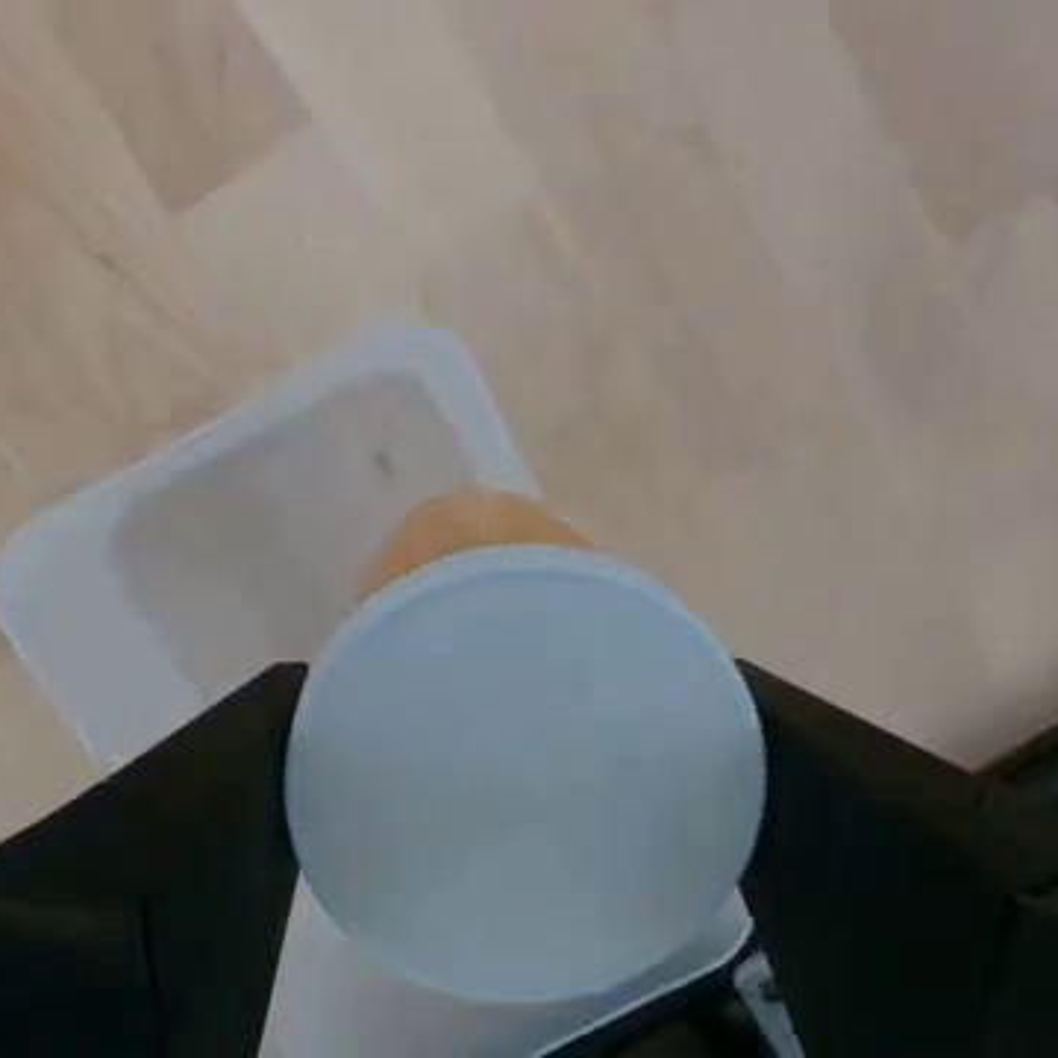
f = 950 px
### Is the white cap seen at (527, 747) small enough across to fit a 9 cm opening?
yep

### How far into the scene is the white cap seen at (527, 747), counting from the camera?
8 cm

